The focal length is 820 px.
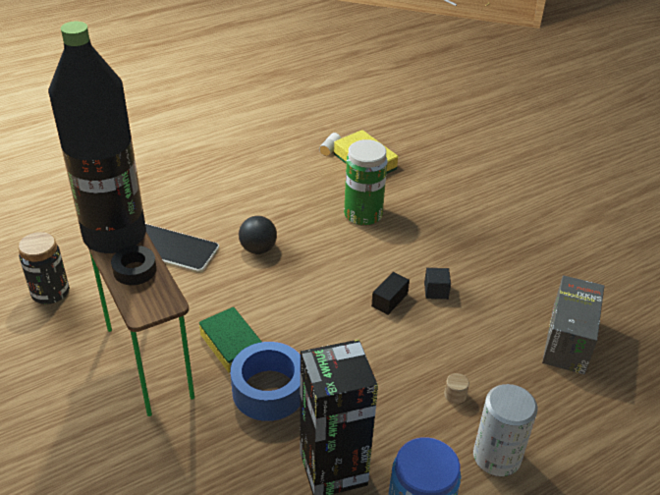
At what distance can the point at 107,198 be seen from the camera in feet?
3.470

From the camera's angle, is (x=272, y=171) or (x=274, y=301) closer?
(x=274, y=301)

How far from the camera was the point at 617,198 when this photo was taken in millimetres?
1568

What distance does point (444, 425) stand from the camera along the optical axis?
1164mm

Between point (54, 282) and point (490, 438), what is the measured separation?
709 millimetres

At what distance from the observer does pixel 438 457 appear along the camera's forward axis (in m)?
0.969

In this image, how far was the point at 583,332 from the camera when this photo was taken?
1199 millimetres

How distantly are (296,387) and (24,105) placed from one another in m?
0.992

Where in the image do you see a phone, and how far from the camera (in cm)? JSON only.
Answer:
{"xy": [182, 248], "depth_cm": 141.7}

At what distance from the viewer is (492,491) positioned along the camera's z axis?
1087mm

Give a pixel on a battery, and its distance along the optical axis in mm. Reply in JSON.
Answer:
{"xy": [329, 144], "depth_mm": 1634}

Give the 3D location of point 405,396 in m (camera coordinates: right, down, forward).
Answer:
(0.110, 0.219, 1.202)

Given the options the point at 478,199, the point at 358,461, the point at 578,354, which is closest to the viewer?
the point at 358,461

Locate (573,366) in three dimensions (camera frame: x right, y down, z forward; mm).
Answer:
(369, 181, 1237)

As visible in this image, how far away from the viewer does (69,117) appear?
3.201ft

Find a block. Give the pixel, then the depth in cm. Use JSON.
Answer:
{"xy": [437, 283], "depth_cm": 132.8}

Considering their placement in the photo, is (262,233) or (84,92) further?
(262,233)

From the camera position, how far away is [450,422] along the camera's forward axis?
1.168m

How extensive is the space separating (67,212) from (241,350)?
1.610ft

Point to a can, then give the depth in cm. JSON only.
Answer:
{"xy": [505, 429], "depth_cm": 103.3}

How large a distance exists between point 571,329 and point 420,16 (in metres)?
1.176
